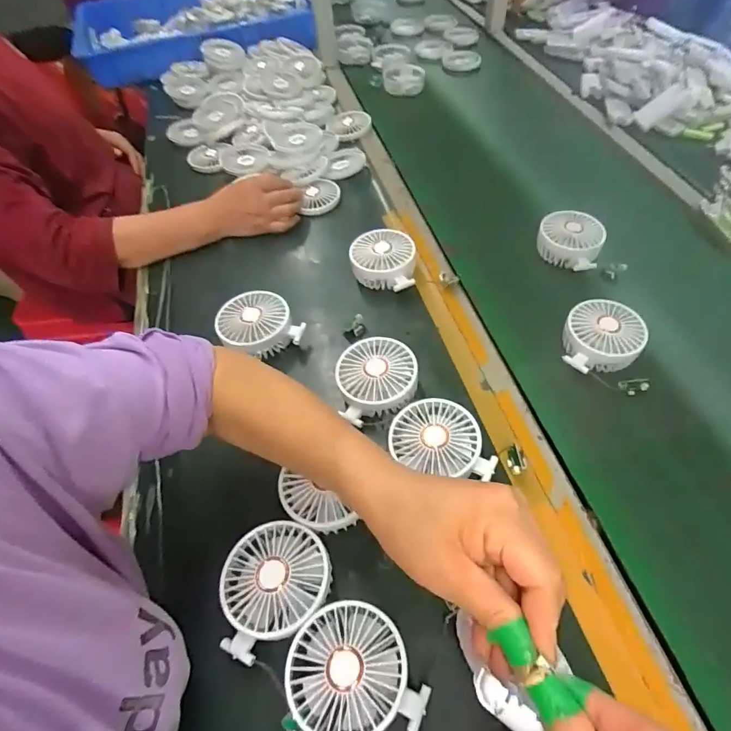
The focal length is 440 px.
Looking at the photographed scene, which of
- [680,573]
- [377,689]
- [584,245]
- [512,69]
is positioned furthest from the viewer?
[512,69]

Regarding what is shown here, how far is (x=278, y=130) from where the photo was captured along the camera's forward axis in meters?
0.779

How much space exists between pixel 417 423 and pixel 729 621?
353mm

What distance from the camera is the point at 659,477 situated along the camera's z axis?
0.445 m

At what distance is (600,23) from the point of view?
3.010 ft

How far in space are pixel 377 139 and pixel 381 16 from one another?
0.541 metres

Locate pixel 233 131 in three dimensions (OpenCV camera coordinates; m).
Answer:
(-0.233, -0.417, 0.817)

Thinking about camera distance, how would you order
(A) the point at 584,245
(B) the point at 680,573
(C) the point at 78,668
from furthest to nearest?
1. (A) the point at 584,245
2. (B) the point at 680,573
3. (C) the point at 78,668

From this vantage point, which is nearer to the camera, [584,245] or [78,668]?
[78,668]

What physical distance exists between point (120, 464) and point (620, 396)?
0.477 meters

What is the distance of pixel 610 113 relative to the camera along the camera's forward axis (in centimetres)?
78.8

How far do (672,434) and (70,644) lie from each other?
1.710 feet

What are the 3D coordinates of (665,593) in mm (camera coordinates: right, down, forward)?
(308, 234, 422)

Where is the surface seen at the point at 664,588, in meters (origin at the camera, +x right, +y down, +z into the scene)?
(0.309, 0.230, 0.424)

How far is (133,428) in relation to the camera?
287mm

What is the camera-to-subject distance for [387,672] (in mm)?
310

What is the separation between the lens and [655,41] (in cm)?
84.4

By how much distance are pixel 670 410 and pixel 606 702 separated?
358 millimetres

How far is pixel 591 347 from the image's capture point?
482mm

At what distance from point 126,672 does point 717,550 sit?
0.512 metres

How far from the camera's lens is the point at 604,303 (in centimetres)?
50.7

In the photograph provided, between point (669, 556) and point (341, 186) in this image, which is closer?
point (669, 556)

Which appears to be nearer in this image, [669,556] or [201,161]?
[669,556]
